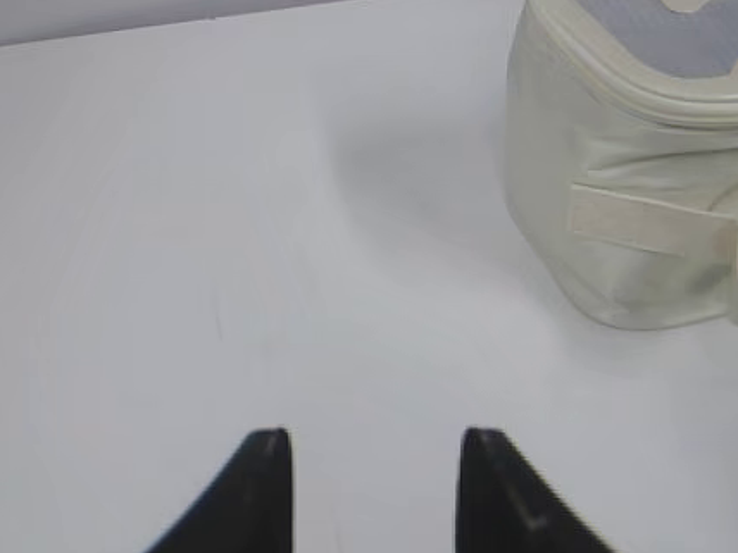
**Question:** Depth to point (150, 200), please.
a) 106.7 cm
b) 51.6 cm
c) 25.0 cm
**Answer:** b

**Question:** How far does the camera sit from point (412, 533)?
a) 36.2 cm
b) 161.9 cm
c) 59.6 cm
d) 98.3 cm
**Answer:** a

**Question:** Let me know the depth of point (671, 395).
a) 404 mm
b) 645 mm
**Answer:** a

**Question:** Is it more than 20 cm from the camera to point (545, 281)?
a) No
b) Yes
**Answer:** b

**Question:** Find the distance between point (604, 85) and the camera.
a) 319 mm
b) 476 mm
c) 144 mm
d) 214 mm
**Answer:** a

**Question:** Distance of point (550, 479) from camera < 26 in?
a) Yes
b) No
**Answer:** a

